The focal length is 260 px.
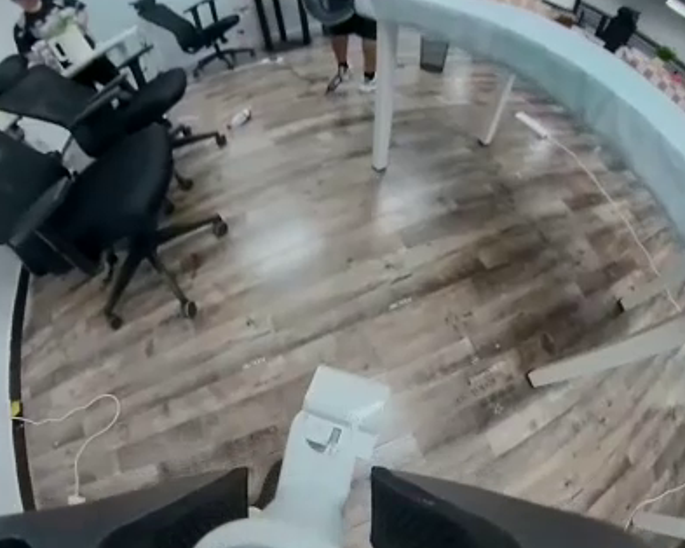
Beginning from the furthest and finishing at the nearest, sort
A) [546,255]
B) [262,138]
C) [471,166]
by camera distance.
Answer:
[262,138], [471,166], [546,255]

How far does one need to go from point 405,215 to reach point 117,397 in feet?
4.589

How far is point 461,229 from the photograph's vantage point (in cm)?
110.0

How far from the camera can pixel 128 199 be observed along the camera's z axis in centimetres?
60.5

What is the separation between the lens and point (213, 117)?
1677 millimetres

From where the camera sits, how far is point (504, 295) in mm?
943

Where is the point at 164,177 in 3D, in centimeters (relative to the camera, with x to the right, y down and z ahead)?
(-51.3, -31.8, 69.9)

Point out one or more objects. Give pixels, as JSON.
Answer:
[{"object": "dustpan", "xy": [330, 423]}]

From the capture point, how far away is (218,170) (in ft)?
4.410

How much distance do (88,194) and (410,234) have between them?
3.843ft

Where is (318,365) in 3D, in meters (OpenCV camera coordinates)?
(-0.076, 0.293, 0.812)

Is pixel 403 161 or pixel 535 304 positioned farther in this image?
pixel 403 161

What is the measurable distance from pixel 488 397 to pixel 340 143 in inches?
52.66

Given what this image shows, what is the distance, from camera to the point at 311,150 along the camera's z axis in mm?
1377

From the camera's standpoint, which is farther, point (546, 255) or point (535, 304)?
point (546, 255)

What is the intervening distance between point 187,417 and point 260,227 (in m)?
0.811

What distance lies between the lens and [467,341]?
2.796 feet

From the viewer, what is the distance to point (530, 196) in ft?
4.029
